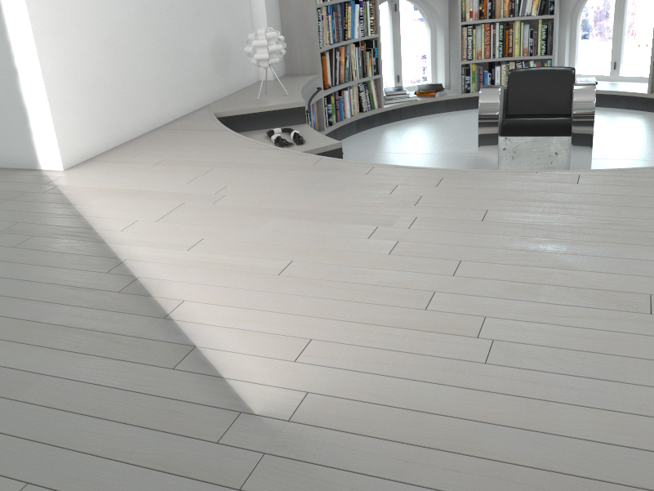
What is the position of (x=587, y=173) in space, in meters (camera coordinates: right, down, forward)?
(1.22, -0.34, 3.42)

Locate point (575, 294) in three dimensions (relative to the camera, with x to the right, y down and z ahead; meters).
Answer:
(0.80, 0.16, 2.35)

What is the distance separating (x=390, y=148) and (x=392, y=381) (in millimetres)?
4793

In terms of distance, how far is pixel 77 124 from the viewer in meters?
4.29

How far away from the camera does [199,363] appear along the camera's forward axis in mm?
2134

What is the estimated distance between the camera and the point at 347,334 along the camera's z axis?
7.30 ft

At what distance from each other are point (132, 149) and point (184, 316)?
94.8 inches

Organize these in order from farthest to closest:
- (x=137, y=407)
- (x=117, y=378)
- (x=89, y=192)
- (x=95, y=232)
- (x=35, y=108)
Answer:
1. (x=35, y=108)
2. (x=89, y=192)
3. (x=95, y=232)
4. (x=117, y=378)
5. (x=137, y=407)

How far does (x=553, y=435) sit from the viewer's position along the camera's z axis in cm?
173

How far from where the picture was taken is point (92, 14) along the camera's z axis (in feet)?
14.2

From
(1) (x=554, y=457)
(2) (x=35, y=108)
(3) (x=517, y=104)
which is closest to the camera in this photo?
(1) (x=554, y=457)

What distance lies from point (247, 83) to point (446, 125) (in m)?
2.10

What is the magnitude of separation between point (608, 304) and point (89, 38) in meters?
3.40

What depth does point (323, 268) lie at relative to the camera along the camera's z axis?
2.68 metres

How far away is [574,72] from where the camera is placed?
5708 millimetres

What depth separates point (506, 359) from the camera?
2.04 meters

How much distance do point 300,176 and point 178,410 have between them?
199cm

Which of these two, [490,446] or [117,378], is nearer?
[490,446]

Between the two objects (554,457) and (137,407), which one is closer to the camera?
(554,457)

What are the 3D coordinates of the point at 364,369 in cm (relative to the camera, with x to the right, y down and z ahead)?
(11, 35, 204)

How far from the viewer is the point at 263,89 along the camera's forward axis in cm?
601

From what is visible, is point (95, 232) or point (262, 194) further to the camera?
point (262, 194)

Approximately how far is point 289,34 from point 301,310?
456cm
